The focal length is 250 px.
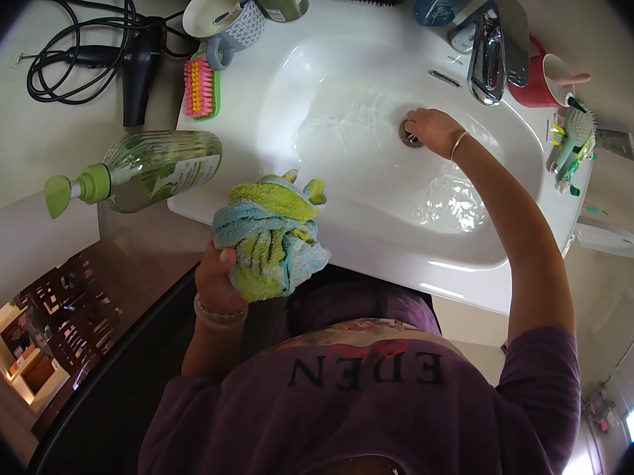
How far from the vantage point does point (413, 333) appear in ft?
0.693

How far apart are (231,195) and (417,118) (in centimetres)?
33.1

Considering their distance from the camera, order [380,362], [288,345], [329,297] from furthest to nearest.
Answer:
[329,297] → [288,345] → [380,362]

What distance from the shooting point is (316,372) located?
18.1 centimetres

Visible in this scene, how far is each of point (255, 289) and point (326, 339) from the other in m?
0.084

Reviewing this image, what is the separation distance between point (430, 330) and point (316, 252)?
9.80 inches

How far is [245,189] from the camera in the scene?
7.28 inches

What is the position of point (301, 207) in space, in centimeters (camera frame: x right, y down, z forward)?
(-1.5, -2.8, 22.7)

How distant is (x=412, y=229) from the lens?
44.5cm

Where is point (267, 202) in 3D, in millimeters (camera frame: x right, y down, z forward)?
(-39, -27, 189)

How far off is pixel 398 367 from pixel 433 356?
33mm

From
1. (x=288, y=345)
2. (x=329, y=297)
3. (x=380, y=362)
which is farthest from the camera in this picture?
(x=329, y=297)

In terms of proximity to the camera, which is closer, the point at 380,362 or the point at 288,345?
the point at 380,362

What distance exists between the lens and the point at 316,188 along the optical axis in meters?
0.319

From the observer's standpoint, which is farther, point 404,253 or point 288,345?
point 404,253

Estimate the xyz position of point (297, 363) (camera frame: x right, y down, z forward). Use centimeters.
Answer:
(-1.7, 11.0, 19.3)

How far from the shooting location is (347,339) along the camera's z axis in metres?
0.220

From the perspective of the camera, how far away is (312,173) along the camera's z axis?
1.457 ft

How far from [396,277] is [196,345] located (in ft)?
1.089

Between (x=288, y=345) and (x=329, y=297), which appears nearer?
(x=288, y=345)

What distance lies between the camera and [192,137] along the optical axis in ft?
0.960

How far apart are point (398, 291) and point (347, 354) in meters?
0.221

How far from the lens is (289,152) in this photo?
15.86 inches
